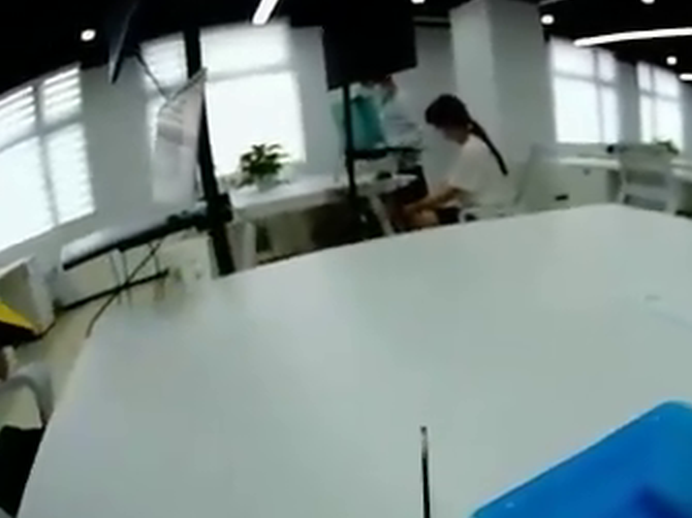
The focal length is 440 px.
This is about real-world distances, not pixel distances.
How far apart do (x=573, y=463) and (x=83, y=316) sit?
15.343 feet

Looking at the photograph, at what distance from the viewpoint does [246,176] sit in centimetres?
320.2

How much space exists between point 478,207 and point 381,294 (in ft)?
5.773

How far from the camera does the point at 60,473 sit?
244 millimetres

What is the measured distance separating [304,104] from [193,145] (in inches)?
159.23

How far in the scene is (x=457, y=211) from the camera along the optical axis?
82.49 inches

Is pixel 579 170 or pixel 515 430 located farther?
pixel 579 170

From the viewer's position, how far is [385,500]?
0.629 feet

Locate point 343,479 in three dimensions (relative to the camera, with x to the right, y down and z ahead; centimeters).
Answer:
(-0.4, 11.6, 21.2)

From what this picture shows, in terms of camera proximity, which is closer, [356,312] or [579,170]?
[356,312]

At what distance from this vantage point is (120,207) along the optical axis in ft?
13.903

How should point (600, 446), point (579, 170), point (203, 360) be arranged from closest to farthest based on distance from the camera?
point (600, 446)
point (203, 360)
point (579, 170)

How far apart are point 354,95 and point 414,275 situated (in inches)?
59.02

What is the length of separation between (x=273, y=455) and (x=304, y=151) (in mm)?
4497

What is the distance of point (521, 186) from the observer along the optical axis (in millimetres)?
2137

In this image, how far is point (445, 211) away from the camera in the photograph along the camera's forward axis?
2.151 m

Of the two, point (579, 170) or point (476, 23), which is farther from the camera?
point (476, 23)

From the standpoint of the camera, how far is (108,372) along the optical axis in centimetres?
40.5

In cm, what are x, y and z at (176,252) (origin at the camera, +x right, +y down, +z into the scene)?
(-23.5, -1.6, 57.7)

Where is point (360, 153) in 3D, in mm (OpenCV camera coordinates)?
(50, -454, 1849)

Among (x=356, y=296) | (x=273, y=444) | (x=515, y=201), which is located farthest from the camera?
(x=515, y=201)

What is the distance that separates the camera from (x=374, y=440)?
24.2 centimetres

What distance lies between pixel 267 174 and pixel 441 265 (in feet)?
9.213
